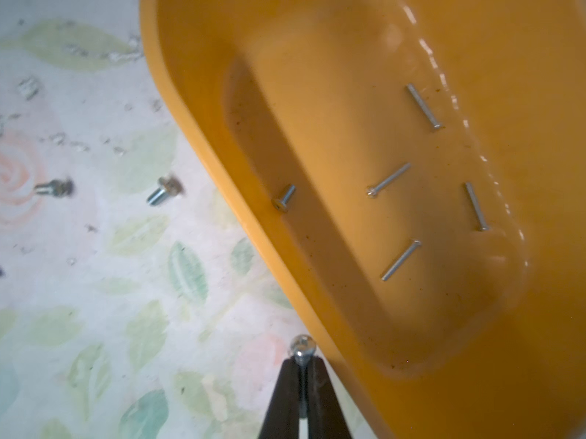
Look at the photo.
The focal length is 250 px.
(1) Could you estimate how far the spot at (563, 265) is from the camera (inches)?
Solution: 6.1
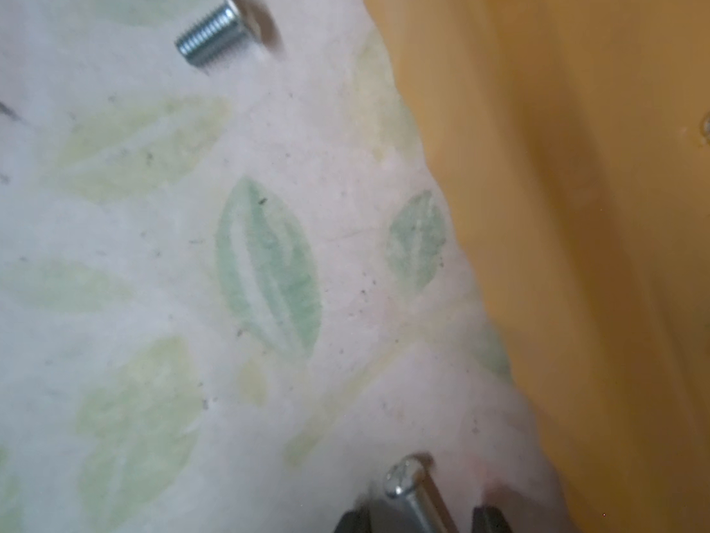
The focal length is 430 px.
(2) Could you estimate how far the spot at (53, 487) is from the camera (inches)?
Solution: 3.7
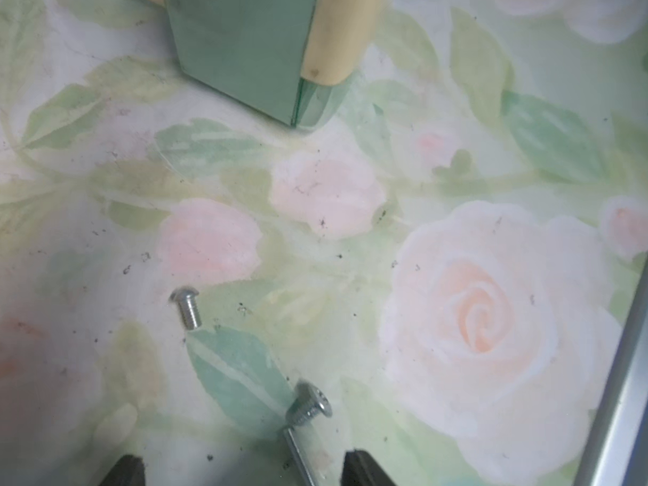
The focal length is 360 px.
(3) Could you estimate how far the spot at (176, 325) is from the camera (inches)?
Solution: 4.8
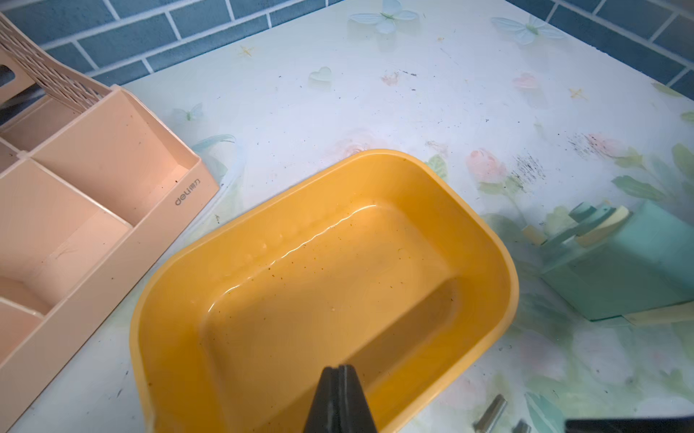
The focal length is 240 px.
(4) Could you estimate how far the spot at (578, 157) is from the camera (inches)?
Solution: 11.7
